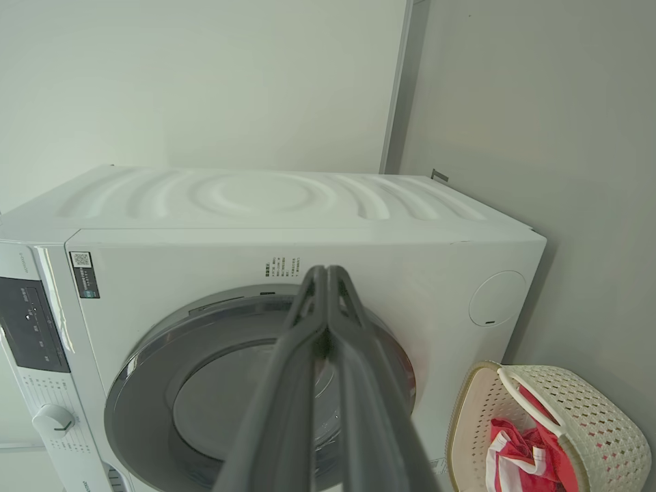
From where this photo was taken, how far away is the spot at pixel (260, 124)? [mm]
about 950 mm
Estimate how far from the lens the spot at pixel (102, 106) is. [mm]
about 876 mm
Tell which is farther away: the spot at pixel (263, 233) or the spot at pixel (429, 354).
the spot at pixel (429, 354)
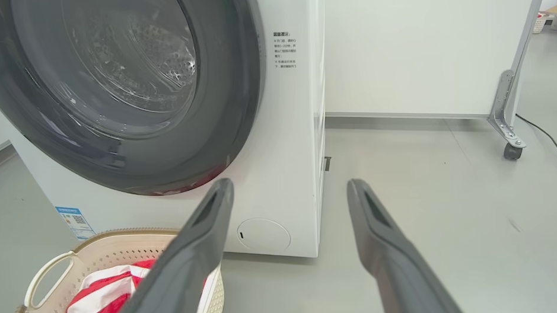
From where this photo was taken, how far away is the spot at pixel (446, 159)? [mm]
about 891 mm
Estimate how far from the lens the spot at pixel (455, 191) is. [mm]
about 755 mm
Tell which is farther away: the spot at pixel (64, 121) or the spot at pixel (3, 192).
the spot at pixel (3, 192)
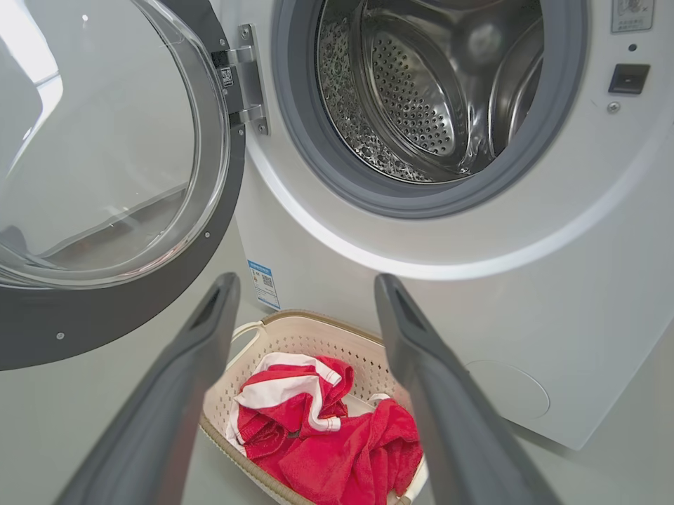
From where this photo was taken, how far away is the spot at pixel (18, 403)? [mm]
about 522 mm
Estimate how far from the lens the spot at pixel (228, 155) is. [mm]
about 427 mm
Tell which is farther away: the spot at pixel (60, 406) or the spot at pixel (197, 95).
the spot at pixel (60, 406)
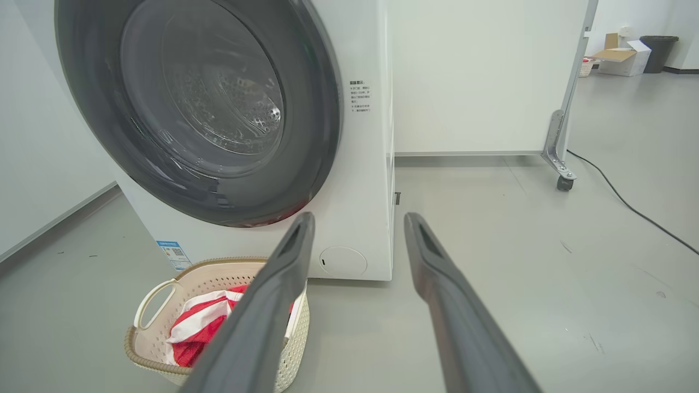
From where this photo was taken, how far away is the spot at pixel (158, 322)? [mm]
about 472 mm
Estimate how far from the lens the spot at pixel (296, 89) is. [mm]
about 377 mm
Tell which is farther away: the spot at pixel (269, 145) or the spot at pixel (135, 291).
the spot at pixel (135, 291)
